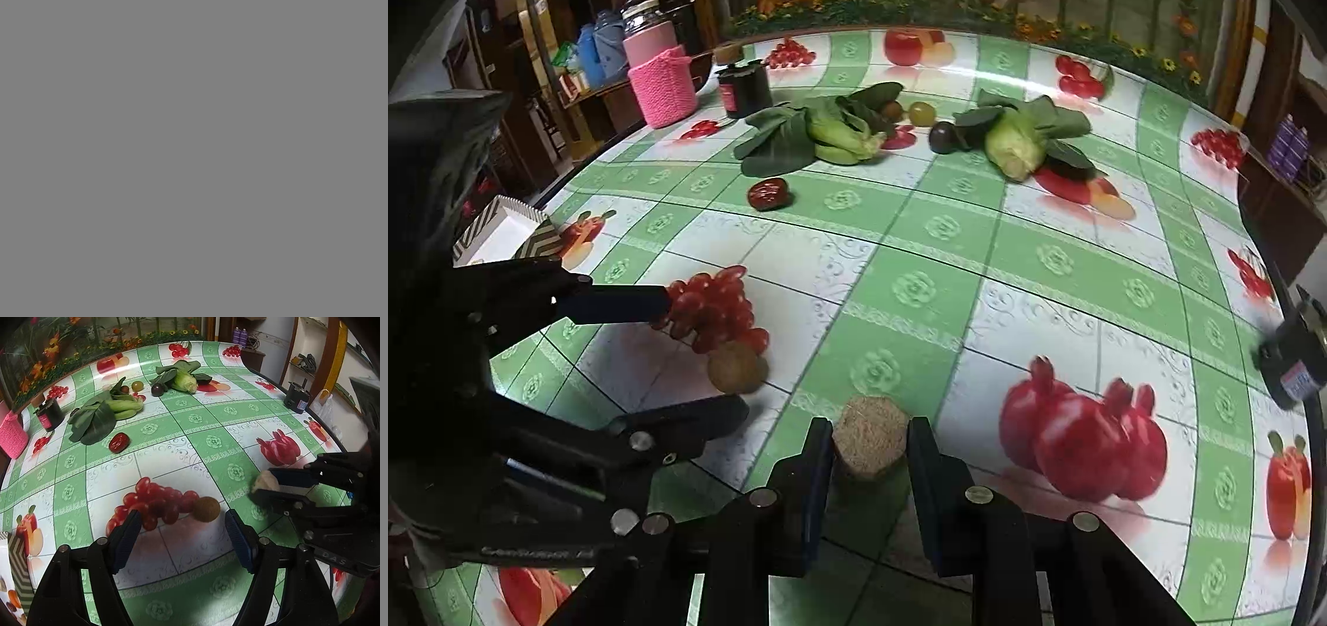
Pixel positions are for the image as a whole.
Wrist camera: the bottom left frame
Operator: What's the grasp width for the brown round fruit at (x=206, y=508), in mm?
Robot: 23mm
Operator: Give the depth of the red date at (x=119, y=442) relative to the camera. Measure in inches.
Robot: 6.2in
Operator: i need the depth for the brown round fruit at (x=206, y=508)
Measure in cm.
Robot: 11.4cm
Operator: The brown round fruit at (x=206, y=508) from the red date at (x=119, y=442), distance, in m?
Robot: 0.122m
